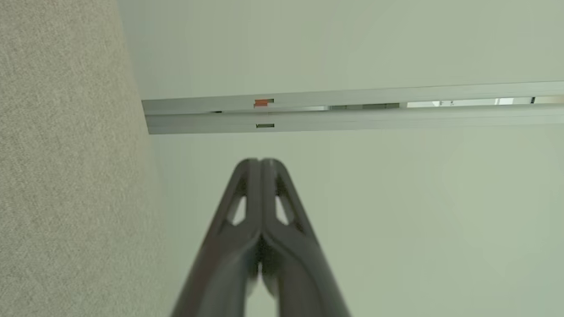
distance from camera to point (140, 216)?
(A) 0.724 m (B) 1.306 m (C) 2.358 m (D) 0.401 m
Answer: D
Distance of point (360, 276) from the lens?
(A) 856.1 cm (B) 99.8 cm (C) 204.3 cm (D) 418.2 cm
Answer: B
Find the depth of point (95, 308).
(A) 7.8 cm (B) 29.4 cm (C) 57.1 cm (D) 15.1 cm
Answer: B
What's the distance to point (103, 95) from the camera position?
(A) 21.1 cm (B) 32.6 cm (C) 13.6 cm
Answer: B
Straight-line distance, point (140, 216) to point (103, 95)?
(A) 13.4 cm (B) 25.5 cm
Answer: A
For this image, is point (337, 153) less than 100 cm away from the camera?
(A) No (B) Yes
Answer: B
